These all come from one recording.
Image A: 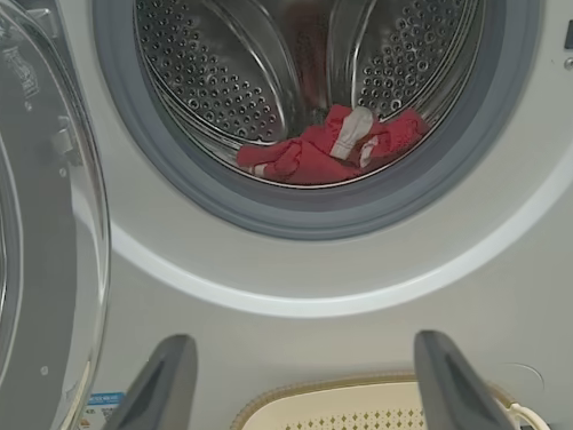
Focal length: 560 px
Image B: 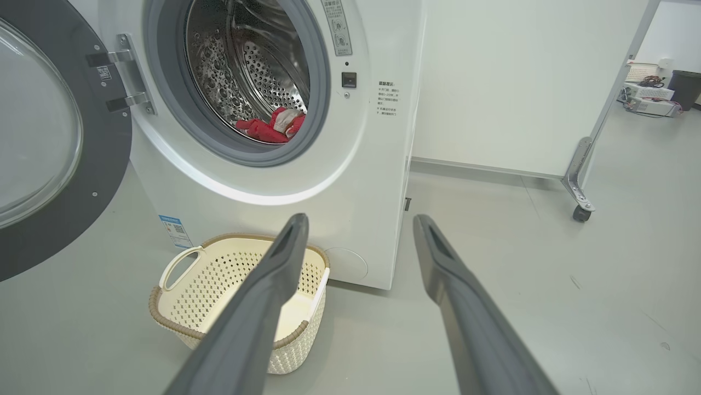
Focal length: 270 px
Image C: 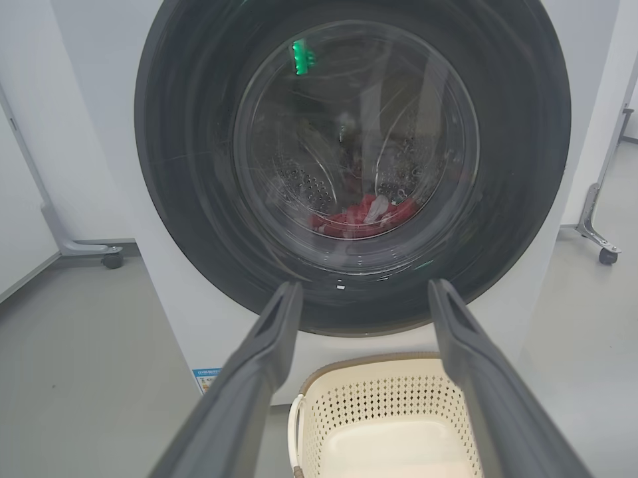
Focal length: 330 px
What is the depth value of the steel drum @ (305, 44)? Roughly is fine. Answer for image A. 721 mm
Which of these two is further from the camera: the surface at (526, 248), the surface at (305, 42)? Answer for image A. the surface at (305, 42)
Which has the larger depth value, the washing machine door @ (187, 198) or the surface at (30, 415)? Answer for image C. the surface at (30, 415)
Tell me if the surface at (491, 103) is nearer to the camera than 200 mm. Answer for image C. nope
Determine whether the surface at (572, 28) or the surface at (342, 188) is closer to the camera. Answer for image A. the surface at (572, 28)
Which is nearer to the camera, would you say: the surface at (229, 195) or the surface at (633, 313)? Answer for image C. the surface at (229, 195)
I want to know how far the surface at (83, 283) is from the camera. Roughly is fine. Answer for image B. 612 mm
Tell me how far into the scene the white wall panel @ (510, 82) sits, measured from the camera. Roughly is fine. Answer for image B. 798 mm
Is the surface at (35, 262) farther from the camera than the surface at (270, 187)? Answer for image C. yep
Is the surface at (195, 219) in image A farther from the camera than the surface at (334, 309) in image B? nope
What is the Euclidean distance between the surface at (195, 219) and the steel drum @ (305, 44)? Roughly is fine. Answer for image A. 345 mm
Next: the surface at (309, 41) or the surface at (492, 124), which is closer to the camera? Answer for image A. the surface at (492, 124)
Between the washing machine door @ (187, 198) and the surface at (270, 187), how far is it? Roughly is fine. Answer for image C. 103 mm
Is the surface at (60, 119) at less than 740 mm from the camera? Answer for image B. yep
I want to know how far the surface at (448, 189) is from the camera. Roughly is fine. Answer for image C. 407 mm
